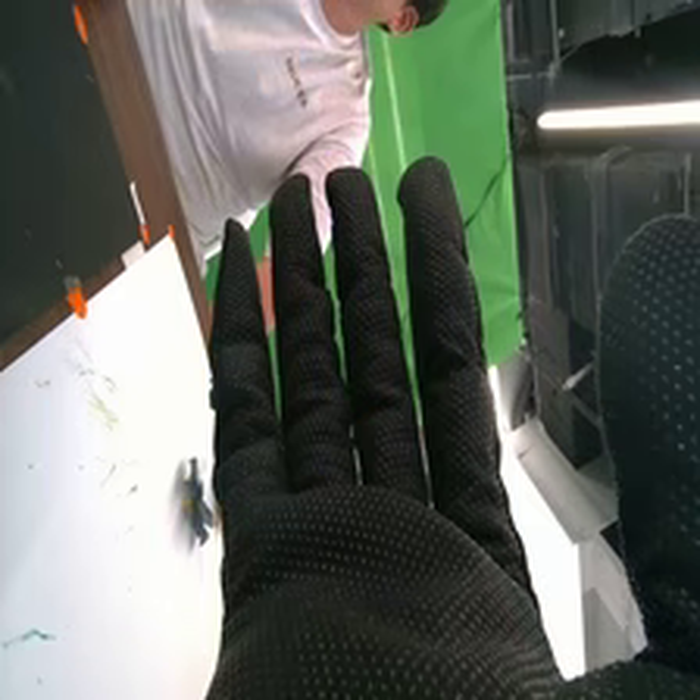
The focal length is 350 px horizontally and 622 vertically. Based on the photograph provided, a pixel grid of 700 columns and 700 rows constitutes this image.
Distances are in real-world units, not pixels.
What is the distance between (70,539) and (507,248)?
155.6cm

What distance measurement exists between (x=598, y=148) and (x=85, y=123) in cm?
241.2

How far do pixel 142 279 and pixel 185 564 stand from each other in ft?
0.513

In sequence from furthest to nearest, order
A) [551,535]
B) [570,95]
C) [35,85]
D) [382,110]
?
[551,535]
[570,95]
[382,110]
[35,85]

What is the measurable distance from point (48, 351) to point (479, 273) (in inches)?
58.89

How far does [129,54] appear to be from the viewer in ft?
1.321

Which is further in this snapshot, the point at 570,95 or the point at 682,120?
the point at 570,95

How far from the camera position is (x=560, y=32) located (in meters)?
2.042

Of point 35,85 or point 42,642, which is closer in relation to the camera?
point 42,642

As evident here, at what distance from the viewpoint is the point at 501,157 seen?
4.624 ft

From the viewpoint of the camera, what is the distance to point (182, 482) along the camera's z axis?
1.112ft

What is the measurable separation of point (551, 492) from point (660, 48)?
2088 millimetres

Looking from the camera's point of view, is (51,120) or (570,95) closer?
(51,120)

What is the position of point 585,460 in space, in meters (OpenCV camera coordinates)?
(2.061, 0.563, 3.103)

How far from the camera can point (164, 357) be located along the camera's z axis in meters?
0.348

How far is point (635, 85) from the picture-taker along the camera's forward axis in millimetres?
1827

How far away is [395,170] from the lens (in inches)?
54.22

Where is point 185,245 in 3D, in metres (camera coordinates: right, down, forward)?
(-0.217, -0.075, 0.457)

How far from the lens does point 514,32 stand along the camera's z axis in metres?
2.349

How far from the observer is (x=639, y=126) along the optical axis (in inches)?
66.14

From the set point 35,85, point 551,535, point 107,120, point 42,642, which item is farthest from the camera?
point 551,535

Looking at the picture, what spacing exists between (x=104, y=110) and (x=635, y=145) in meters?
2.275

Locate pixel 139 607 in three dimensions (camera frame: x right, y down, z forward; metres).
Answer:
(-0.151, 0.103, 0.247)
